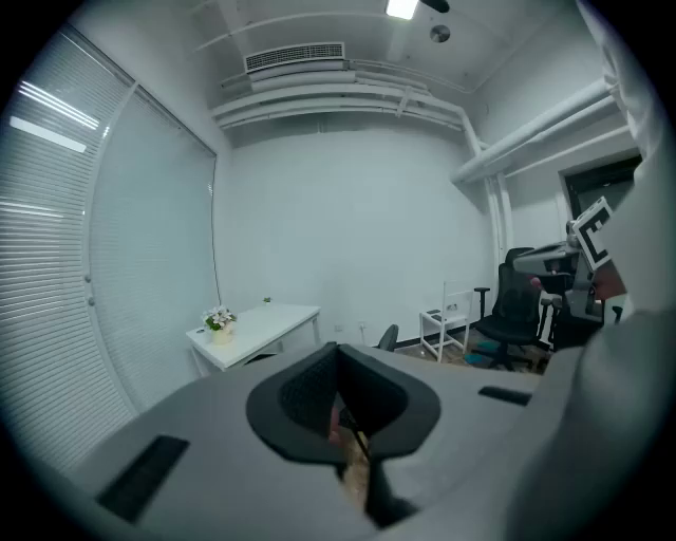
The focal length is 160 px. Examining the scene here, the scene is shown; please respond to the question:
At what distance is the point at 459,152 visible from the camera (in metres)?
1.628

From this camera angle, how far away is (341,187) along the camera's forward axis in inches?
63.15

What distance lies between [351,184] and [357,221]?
42.2 centimetres

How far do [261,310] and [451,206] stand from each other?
7.806ft

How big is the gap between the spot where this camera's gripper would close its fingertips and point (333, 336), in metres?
1.717

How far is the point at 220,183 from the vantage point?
53.95 inches

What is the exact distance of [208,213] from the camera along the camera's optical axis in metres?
1.240

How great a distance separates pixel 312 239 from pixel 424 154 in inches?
69.67

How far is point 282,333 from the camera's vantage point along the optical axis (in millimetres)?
815

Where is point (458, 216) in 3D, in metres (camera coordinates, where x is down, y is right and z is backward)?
(-0.656, 1.533, -1.666)

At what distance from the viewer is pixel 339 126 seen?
1564 mm

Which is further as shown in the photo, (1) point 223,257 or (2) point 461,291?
(1) point 223,257

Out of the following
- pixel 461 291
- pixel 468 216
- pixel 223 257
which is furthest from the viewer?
pixel 468 216

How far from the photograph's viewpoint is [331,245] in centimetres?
162.9

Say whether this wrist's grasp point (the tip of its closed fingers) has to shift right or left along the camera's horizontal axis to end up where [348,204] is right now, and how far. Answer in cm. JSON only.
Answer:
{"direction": "right", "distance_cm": 10.9}

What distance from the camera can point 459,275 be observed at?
1700 millimetres

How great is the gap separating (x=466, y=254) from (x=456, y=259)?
0.588 feet

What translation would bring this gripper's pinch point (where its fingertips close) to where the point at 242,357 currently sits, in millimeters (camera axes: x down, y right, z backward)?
(341, -423, -477)

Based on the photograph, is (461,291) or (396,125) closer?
(461,291)

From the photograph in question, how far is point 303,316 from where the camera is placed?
3.388ft

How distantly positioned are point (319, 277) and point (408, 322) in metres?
1.142

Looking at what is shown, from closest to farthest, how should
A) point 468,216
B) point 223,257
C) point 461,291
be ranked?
point 461,291 < point 223,257 < point 468,216

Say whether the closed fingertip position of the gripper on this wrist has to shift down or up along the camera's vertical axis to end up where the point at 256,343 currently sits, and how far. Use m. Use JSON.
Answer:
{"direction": "down", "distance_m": 0.316}

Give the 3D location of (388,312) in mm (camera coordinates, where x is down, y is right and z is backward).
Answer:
(490, 567, -1684)

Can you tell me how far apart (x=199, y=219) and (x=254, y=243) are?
1.979 ft

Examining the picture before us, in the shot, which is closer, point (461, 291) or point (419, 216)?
point (461, 291)

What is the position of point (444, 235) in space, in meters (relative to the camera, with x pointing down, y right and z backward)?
(-0.394, 1.275, -1.669)
